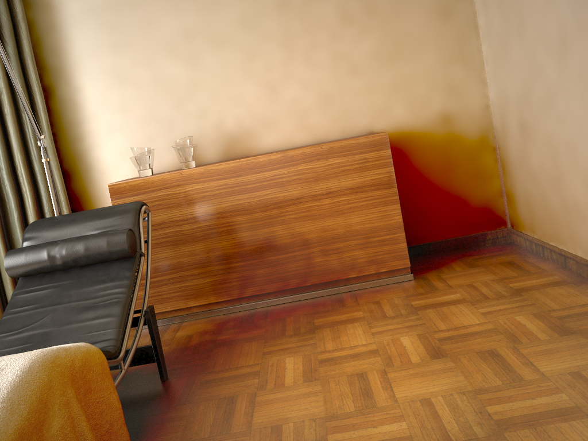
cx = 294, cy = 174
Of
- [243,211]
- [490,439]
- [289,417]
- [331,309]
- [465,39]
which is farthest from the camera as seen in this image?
[465,39]

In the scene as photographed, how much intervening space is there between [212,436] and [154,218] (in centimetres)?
149

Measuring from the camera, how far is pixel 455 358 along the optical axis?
2.00m

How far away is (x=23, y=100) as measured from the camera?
8.40 feet

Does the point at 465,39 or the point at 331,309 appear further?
the point at 465,39

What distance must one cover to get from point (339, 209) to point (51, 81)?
2.08 meters

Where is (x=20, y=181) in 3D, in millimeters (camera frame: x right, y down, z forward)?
(-1642, 38, 3044)

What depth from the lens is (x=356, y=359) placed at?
215 centimetres

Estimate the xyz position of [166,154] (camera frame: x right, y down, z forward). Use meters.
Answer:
(-0.86, -0.13, 3.41)

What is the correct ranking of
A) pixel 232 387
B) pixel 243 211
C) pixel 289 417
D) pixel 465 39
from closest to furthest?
pixel 289 417, pixel 232 387, pixel 243 211, pixel 465 39

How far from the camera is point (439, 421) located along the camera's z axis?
5.30 feet

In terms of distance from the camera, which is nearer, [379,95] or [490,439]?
[490,439]

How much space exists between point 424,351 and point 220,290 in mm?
1342

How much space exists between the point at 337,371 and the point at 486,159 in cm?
197

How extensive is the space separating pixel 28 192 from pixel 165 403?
1670 millimetres

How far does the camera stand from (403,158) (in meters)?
3.41

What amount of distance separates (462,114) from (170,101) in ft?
6.39

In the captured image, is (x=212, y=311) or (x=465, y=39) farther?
(x=465, y=39)

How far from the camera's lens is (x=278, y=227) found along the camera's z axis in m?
3.00

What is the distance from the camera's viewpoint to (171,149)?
11.2 ft

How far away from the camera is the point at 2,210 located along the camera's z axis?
119 inches

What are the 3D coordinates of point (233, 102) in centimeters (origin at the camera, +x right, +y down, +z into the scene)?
(-40, -48, 338)

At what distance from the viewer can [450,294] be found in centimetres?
268
